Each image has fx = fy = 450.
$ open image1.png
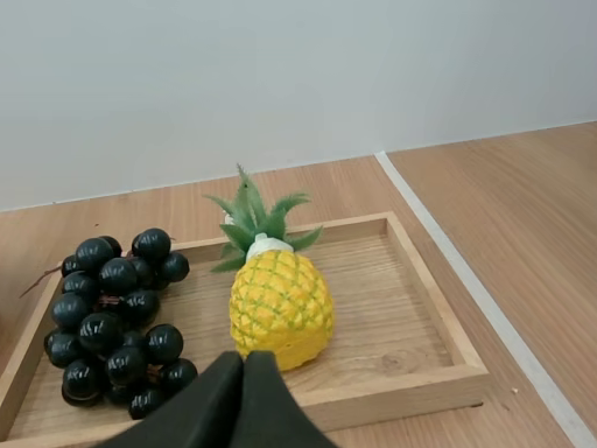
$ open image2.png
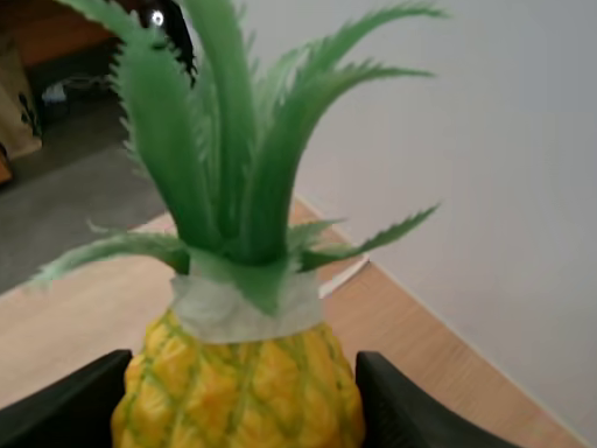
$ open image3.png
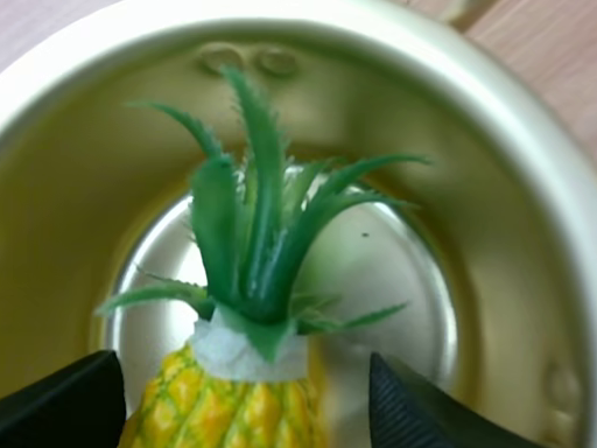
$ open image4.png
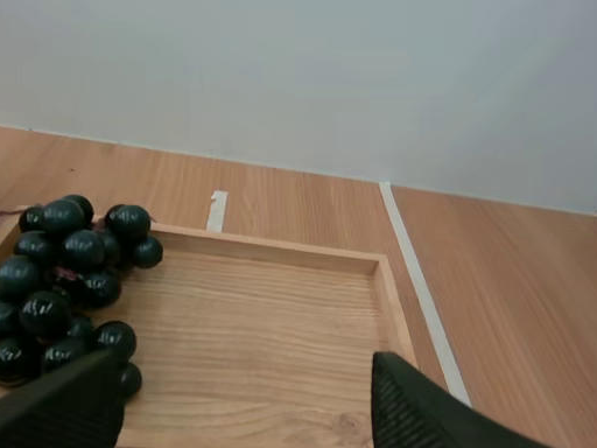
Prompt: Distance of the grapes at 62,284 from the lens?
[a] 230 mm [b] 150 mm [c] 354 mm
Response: [a] 230 mm

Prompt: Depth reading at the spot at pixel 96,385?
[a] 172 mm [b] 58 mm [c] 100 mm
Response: [c] 100 mm

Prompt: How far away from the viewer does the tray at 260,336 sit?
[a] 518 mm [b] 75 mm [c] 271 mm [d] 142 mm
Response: [c] 271 mm

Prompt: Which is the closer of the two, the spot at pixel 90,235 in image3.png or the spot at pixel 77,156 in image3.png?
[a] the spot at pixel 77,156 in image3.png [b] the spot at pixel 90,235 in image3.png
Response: [a] the spot at pixel 77,156 in image3.png

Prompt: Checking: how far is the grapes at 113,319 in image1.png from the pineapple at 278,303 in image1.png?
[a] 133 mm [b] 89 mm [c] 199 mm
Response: [b] 89 mm

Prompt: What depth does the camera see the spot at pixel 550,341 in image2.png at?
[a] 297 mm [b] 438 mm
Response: [a] 297 mm

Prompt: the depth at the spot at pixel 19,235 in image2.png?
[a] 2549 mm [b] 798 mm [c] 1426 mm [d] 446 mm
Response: [c] 1426 mm

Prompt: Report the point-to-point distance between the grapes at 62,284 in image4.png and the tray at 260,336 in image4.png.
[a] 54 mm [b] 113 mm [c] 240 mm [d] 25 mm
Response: [b] 113 mm

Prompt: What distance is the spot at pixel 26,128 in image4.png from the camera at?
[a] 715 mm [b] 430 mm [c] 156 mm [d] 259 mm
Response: [b] 430 mm

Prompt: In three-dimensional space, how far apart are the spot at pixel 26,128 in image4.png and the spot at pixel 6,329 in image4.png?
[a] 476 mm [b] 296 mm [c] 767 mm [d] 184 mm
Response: [b] 296 mm

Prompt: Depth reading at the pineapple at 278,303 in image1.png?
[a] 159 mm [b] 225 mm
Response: [b] 225 mm

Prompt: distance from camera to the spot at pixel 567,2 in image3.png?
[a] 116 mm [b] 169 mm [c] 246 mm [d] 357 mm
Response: [b] 169 mm

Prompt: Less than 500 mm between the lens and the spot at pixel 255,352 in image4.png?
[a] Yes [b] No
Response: [a] Yes

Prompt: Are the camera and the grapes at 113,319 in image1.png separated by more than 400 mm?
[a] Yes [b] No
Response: [b] No

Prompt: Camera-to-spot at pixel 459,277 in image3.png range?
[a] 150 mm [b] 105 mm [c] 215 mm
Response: [a] 150 mm

